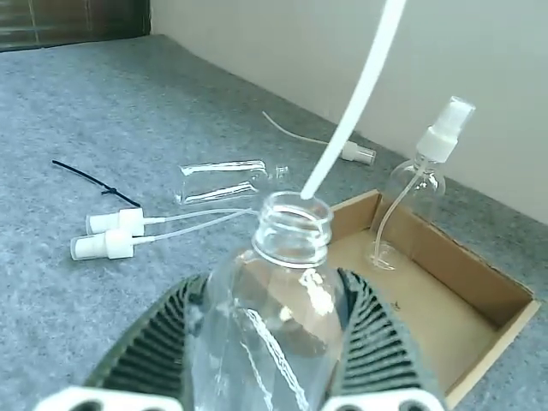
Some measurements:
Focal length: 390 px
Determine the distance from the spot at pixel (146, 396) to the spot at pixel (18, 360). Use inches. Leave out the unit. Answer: 8.1
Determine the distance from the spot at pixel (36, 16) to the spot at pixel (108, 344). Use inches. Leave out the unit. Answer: 22.7
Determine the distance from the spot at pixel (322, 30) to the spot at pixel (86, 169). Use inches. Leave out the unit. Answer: 13.1
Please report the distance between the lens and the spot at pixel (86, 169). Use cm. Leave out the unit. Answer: 37.2
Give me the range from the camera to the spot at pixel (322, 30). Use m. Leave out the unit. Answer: 0.501
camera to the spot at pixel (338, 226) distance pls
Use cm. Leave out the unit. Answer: 33.7
